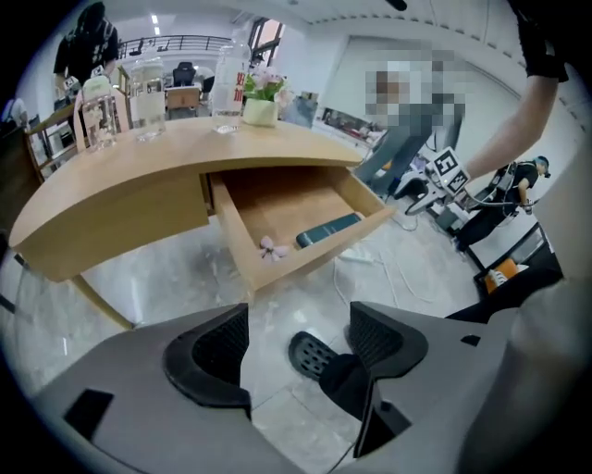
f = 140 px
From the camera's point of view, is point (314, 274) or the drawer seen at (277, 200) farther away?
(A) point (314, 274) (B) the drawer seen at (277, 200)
A
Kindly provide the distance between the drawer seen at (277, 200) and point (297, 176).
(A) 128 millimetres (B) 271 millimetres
A
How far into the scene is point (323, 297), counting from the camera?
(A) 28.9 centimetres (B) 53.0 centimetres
B
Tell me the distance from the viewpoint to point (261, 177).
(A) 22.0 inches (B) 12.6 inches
B
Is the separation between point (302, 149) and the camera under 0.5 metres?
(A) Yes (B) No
A
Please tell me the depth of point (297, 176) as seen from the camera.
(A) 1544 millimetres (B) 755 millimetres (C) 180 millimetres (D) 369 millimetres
D
